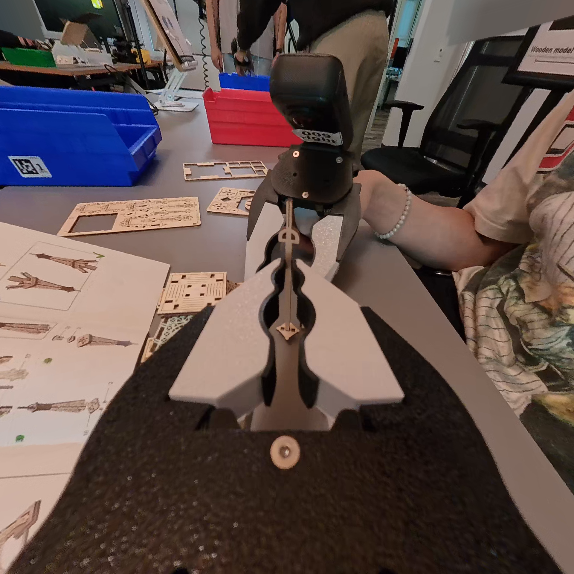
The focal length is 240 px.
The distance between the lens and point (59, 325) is eighteen centimetres.
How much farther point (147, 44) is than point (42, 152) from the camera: four hundred forty-four centimetres.
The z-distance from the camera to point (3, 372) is fourteen centimetres.
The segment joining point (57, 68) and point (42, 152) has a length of three hundred centimetres.
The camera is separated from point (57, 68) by two hundred thirteen centimetres.
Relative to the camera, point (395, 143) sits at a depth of three hundred forty-three centimetres.
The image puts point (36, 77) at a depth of two hundred nineteen centimetres.
